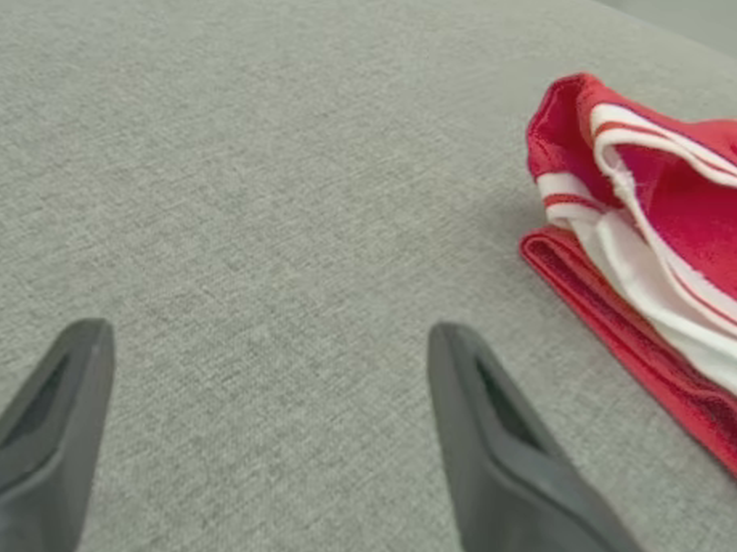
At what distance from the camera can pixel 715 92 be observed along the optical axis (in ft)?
1.344

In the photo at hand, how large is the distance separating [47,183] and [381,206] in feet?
0.318

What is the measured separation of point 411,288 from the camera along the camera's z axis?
0.694 feet

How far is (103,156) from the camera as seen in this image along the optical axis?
22.1 centimetres

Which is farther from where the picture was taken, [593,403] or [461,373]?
[593,403]

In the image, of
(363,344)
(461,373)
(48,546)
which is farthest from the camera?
(363,344)

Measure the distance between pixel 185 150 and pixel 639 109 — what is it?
129 mm

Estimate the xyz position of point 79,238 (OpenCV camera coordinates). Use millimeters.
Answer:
(-72, -10, 190)

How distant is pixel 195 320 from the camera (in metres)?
0.178

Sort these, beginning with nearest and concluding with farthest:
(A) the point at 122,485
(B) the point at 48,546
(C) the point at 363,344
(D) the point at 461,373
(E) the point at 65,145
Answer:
1. (B) the point at 48,546
2. (D) the point at 461,373
3. (A) the point at 122,485
4. (C) the point at 363,344
5. (E) the point at 65,145

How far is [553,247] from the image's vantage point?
0.779 feet

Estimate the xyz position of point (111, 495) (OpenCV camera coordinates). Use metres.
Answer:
(-0.047, 0.040, 0.138)

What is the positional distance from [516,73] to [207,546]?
27.7 cm

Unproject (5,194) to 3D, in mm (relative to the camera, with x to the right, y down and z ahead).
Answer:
(-95, -22, 196)

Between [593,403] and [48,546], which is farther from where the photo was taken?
[593,403]

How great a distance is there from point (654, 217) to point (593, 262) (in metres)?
0.021

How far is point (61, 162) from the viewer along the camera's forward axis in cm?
21.4

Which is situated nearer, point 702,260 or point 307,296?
point 307,296

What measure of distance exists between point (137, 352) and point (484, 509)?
0.103 m

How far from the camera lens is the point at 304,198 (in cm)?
23.1

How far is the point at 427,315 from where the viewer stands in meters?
0.205

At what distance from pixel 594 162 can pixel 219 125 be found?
114 millimetres

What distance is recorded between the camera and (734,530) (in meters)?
0.184
